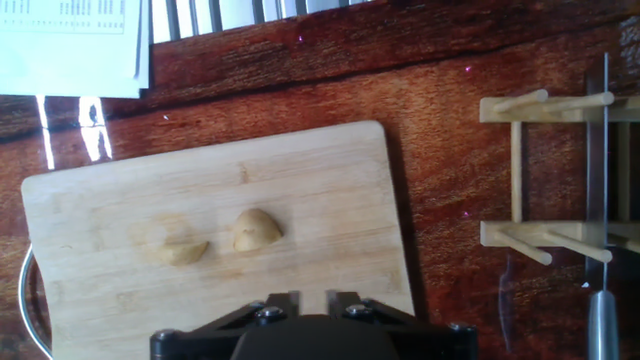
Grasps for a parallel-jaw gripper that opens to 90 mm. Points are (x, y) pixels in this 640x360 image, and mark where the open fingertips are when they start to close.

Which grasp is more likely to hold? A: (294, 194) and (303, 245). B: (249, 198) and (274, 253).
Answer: B

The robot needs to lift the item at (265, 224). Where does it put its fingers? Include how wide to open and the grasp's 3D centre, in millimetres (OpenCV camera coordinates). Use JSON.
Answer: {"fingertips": [[255, 199], [261, 257]], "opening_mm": 51, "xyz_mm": [-57, 47, 399]}

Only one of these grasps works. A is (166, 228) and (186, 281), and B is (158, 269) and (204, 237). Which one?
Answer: A

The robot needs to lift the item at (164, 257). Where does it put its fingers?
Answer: [[179, 231], [182, 276]]

